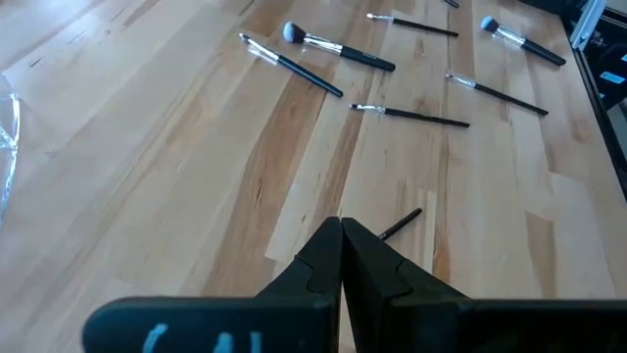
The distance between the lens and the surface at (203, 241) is 0.23 m.
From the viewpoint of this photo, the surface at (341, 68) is 0.37 m away.
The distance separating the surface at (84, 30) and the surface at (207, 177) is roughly 0.21 m.
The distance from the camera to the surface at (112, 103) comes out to 0.28 m.
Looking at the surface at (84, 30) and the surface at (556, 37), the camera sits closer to the surface at (84, 30).
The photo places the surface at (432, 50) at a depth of 0.43 m.
